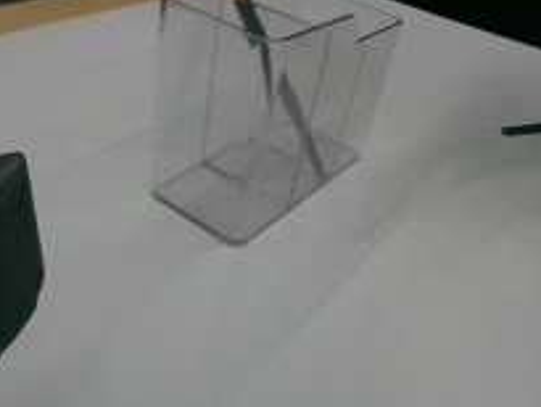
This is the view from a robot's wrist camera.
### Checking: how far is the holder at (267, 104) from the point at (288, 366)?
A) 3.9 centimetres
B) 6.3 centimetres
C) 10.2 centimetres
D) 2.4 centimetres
C

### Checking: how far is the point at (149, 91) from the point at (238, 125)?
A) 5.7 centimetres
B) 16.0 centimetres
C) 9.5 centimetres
B

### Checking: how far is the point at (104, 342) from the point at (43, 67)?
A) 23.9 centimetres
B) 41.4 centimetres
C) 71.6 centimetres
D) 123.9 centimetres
A

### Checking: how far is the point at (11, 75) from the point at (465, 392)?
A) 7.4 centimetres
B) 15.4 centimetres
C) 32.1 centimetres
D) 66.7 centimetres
C

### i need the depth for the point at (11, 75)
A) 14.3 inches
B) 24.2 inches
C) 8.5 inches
A

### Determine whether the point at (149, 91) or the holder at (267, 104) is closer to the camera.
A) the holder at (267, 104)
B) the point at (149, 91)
A

